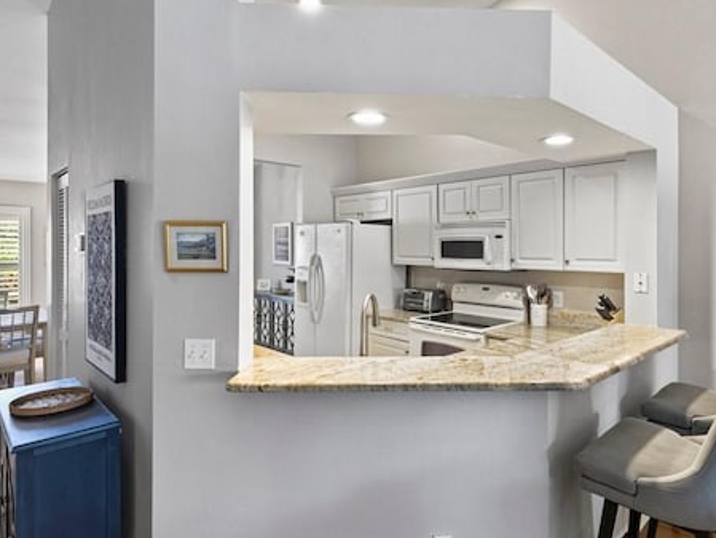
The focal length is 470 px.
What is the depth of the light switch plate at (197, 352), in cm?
172.0
